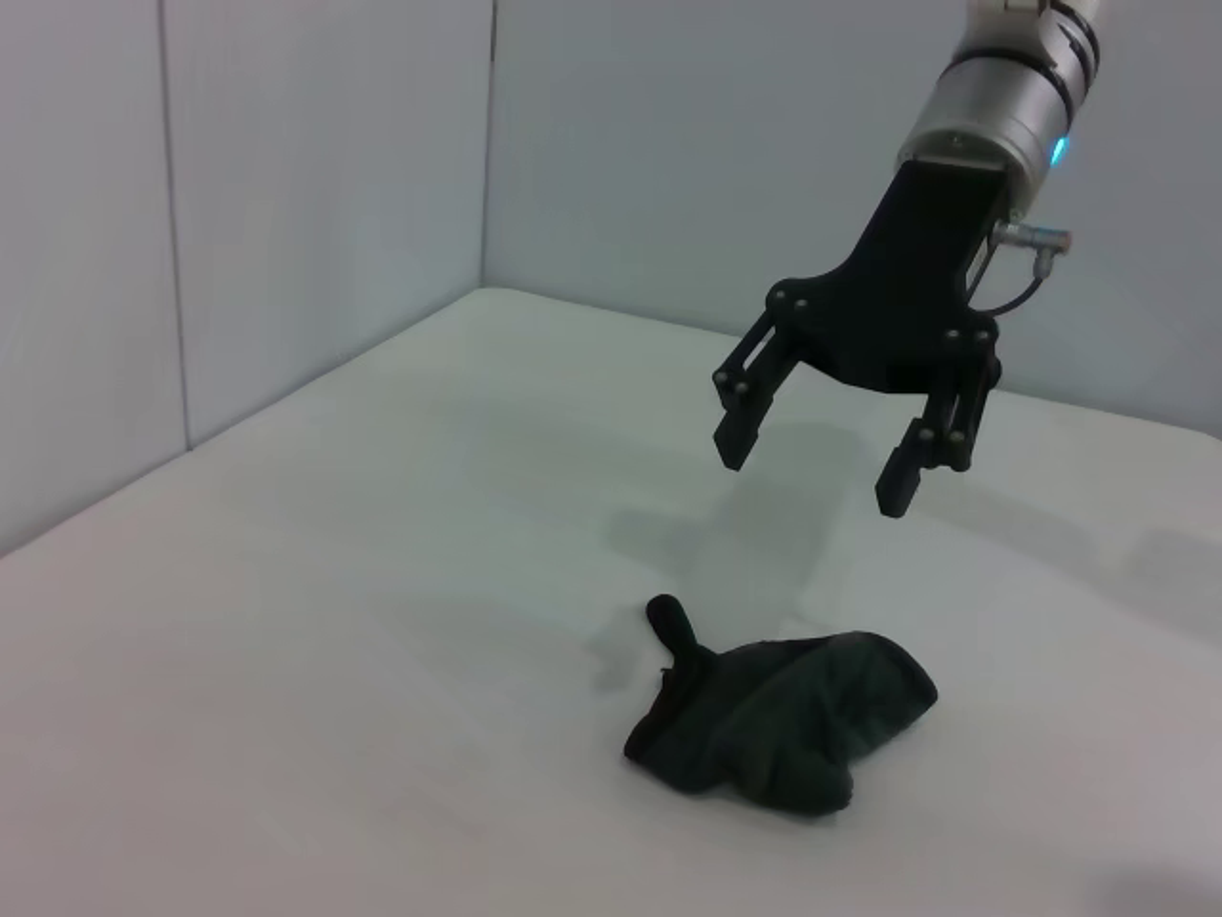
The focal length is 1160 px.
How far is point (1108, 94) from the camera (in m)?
0.795
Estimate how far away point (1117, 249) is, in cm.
83.4
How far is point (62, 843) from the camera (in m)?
0.400
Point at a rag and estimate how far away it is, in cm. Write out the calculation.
Location: (783, 717)
Endpoints: (659, 691), (896, 735)
Size in the image = √((896 - 659)² + (735 - 691)²) = 241 px
Physical size ≈ 10.0 cm
Distance = focal length × physical size / size in the image = 1160 × 10.0 / 241 = 48.1 cm
